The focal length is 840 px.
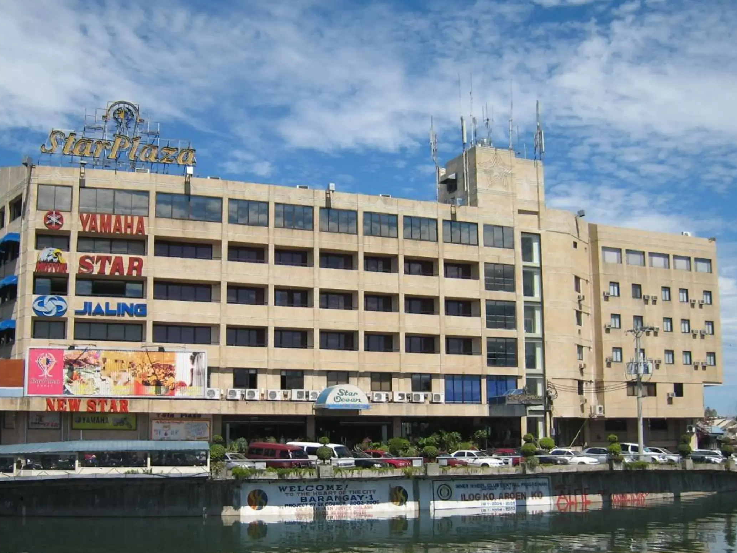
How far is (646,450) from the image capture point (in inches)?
2876

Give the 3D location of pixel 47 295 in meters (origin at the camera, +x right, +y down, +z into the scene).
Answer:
(-23.58, 1.40, 60.19)

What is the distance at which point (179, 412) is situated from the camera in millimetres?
61607

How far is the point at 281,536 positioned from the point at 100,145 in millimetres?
36348

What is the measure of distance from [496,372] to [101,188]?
1459 inches

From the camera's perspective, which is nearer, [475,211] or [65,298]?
[65,298]

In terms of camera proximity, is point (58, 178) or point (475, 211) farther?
point (475, 211)

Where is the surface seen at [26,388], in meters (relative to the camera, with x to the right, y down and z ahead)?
(-23.78, 7.74, 56.67)

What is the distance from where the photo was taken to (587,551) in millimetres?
37879

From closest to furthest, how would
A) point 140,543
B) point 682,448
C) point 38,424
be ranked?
1. point 140,543
2. point 38,424
3. point 682,448

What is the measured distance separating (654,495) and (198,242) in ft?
131

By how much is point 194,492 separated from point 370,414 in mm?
23080

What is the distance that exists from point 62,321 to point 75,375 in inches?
202

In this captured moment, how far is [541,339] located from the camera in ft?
256

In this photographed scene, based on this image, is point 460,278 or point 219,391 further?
point 460,278

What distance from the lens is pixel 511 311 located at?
76.5m

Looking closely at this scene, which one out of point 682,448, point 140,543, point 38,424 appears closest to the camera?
point 140,543

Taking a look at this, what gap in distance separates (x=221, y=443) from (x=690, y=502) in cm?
3490

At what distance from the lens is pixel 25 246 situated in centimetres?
6070

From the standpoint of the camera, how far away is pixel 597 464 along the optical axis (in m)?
62.8

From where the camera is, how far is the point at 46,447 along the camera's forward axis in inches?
1862

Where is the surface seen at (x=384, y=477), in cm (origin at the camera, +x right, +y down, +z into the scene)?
(102, 1264, 5232)

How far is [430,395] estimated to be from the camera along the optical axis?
235ft
